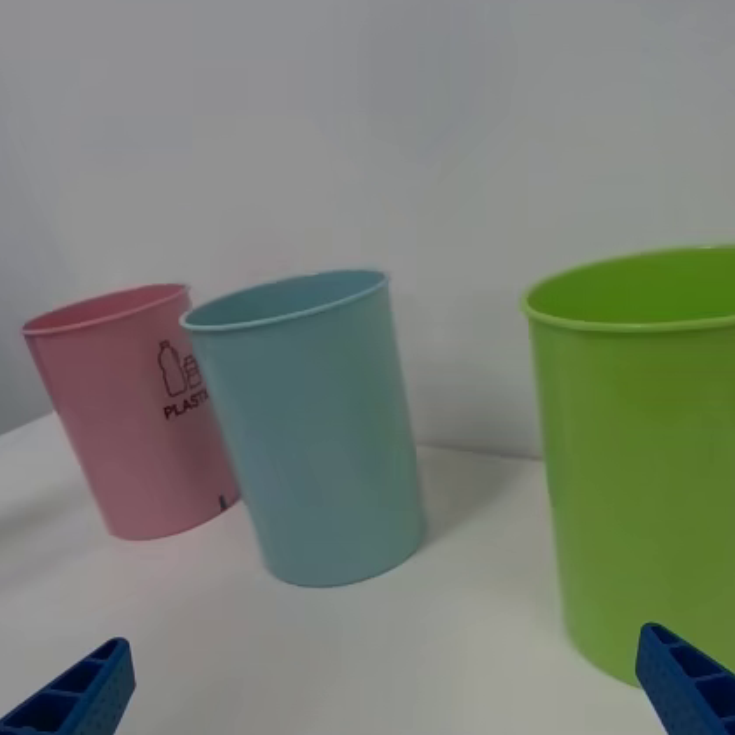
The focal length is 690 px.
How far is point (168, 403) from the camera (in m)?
0.626
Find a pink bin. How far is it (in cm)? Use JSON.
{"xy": [135, 419], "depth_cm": 61.6}
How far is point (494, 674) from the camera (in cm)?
42.0
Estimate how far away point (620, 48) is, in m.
0.439
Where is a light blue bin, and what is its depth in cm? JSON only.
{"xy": [319, 433], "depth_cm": 47.5}
